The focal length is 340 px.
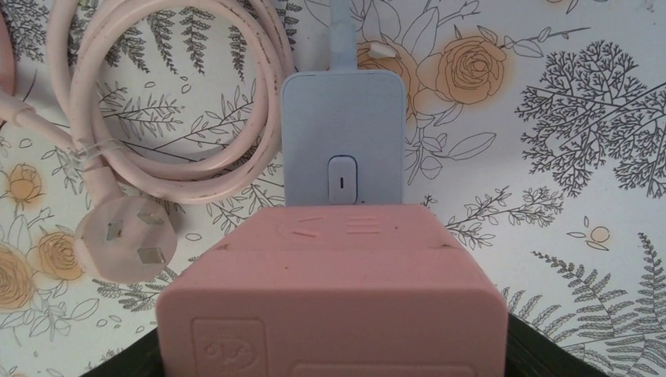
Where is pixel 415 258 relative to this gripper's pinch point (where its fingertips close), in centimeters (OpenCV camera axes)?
(1.4, -2.1, -3.0)

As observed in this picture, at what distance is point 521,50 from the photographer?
5.18 inches

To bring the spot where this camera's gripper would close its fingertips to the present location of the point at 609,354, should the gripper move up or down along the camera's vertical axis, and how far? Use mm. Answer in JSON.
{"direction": "down", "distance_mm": 42}

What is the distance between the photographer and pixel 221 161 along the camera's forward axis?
0.480 ft

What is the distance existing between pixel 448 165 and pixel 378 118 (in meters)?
0.05

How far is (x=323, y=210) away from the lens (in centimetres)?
10.1

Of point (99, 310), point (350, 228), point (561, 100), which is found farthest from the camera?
point (99, 310)

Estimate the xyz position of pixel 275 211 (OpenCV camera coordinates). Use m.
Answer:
(-0.018, 0.006, 0.102)

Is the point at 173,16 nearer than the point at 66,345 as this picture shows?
Yes

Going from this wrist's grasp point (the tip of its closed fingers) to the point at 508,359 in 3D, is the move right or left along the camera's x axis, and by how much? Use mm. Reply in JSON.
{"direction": "right", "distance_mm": 29}

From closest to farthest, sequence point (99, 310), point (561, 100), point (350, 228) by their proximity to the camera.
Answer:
1. point (350, 228)
2. point (561, 100)
3. point (99, 310)

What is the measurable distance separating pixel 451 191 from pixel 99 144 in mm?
149

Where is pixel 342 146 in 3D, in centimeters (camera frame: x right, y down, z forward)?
(0.3, -1.6, 11.9)

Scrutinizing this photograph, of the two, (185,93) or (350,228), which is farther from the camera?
(185,93)

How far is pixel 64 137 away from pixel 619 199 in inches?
9.38

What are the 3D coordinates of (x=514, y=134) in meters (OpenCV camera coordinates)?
(0.074, -0.023, 0.138)

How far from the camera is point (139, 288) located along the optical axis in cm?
17.1

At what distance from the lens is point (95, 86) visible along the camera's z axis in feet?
0.46

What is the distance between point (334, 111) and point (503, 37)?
2.97 inches

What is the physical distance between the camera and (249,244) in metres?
0.07

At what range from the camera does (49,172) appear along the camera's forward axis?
0.16m

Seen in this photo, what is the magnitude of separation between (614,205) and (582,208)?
0.01 meters

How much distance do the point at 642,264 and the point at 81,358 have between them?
283mm

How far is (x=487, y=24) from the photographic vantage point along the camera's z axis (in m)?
0.13

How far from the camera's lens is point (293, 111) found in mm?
117

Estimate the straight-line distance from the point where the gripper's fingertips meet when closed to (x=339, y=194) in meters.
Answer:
0.04

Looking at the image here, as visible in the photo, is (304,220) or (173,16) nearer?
(304,220)
